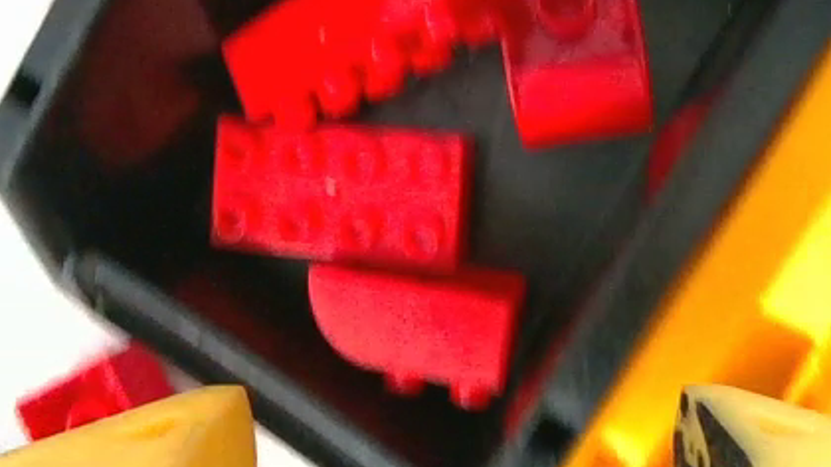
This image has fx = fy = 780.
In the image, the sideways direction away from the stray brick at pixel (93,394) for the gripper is right.
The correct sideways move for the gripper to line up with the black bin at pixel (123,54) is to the left.
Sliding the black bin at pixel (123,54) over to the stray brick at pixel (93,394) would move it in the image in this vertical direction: down.
